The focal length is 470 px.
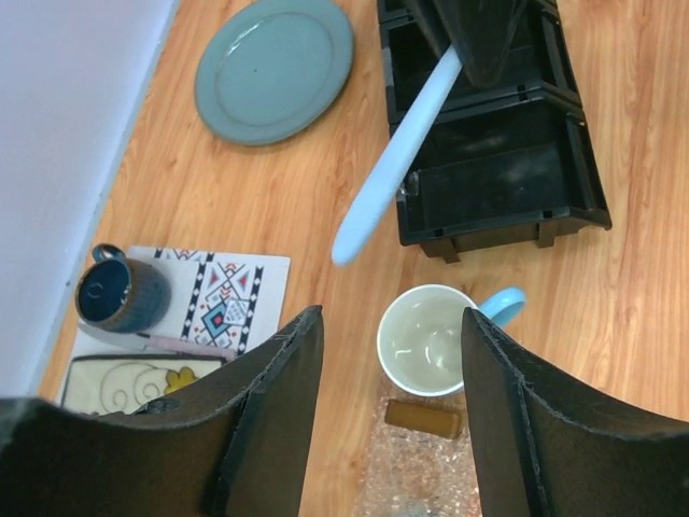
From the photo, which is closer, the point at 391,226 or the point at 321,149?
the point at 391,226

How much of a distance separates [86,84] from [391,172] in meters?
0.611

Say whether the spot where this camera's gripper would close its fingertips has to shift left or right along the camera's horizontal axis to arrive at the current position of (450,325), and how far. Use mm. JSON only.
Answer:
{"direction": "right", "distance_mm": 78}

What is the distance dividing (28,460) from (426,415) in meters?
0.340

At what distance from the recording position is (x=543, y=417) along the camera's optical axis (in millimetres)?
68

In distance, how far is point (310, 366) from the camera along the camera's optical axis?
126 mm

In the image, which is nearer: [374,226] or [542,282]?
[374,226]

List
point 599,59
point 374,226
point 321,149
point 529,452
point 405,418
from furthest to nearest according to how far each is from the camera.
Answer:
point 321,149
point 599,59
point 405,418
point 374,226
point 529,452

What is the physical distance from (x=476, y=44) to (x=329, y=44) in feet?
1.485

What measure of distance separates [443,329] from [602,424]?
1.157 feet

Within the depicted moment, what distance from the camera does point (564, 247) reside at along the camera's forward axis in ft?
1.380

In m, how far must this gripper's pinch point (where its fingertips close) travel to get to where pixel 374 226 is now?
0.058

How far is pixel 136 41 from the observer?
702 millimetres

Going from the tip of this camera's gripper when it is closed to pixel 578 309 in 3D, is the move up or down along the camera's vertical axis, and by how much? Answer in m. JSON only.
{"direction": "down", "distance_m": 0.028}

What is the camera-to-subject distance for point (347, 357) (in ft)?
1.552

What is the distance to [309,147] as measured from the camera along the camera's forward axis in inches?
22.16

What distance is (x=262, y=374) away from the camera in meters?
0.092

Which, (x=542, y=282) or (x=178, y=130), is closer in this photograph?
(x=542, y=282)

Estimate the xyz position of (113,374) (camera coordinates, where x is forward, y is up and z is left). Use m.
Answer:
(0.551, -0.131, 0.258)

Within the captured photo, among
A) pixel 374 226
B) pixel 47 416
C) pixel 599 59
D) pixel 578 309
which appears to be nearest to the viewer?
pixel 47 416

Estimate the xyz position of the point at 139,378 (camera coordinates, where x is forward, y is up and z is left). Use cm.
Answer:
(53.9, -13.3, 22.5)

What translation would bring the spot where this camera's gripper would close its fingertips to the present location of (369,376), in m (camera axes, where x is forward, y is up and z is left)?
(0.310, -0.097, -0.011)

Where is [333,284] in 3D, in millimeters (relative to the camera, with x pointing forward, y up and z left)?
(501, -28, 11)

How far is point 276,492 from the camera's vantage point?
3.61 inches

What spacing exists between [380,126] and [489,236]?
0.206 meters

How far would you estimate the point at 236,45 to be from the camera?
25.22 inches

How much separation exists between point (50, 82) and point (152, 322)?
32.5 cm
